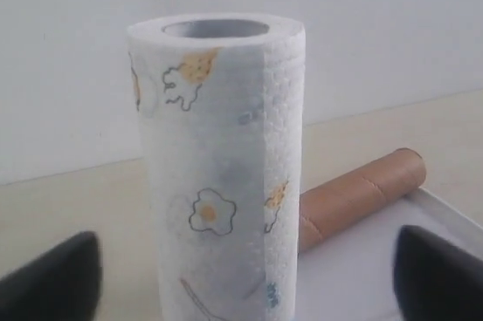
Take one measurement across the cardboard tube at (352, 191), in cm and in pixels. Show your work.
Actual size ≈ 5.0 cm
Endpoints: (343, 174), (366, 215)
Size in pixels = √((366 - 343)² + (215 - 174)²) = 47 px
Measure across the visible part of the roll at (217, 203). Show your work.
Actual size ≈ 7.3 cm
Endpoints: (151, 203), (298, 203)
Size in pixels = 298 - 151 = 147 px
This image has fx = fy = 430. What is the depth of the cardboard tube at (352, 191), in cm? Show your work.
Depth = focal length · actual size / size in pixels = 430 · 5.0 / 47 = 45.7 cm
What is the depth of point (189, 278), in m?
0.212
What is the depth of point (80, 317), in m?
0.109
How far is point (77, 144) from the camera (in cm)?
57.5
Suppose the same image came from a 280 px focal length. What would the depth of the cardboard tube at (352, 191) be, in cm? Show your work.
Depth = focal length · actual size / size in pixels = 280 · 5.0 / 47 = 29.8 cm
